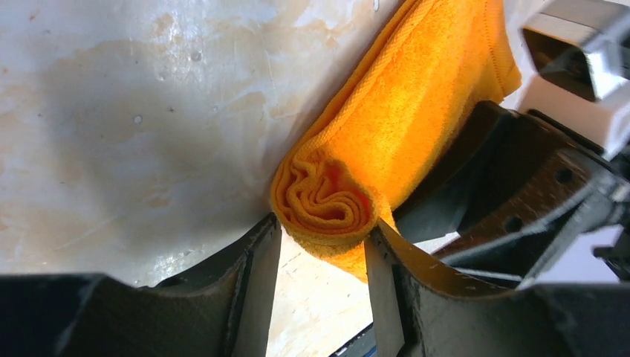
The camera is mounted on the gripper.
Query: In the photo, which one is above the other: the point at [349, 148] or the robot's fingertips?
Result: the point at [349, 148]
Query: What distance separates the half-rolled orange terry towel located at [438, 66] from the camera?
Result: 163 mm
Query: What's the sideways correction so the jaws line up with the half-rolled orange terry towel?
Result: 60 mm right
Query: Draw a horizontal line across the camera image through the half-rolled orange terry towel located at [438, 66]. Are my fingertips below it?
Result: yes
